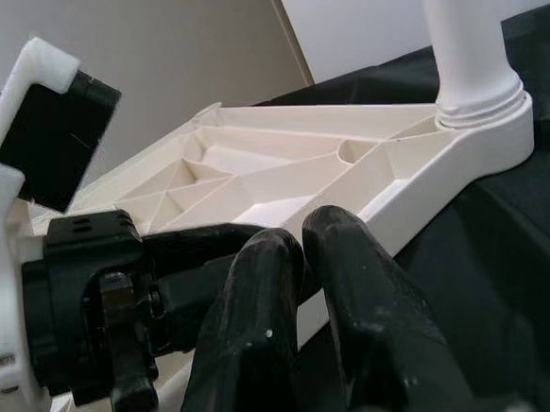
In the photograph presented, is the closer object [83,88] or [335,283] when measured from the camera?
[335,283]

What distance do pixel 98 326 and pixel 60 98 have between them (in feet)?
0.211

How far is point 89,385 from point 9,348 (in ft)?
0.077

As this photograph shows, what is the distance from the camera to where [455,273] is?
0.180m

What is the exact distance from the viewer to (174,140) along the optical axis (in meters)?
0.474

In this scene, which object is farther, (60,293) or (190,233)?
(190,233)

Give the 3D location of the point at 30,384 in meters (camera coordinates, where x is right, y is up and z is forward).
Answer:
(-0.066, -0.048, 0.103)

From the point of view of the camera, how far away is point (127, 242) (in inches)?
4.70

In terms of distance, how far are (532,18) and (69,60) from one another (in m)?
0.446

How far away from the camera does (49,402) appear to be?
0.362 ft

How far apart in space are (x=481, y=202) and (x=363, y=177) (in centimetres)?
6.4

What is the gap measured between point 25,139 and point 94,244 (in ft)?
0.115

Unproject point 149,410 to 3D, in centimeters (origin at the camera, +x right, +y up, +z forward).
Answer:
(-3.3, -5.4, 10.0)

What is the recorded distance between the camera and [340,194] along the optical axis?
0.720 ft

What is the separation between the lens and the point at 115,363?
10.0 centimetres

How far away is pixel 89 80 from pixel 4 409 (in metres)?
0.092

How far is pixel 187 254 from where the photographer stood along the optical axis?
0.150 meters

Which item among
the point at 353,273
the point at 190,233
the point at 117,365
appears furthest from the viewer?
the point at 190,233

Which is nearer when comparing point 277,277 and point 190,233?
point 277,277

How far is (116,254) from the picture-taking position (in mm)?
116

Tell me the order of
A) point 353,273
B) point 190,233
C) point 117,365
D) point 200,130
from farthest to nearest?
point 200,130
point 190,233
point 117,365
point 353,273

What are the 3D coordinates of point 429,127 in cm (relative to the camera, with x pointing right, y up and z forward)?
(9.8, 5.0, 24.2)

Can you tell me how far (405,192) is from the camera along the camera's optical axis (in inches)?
7.77
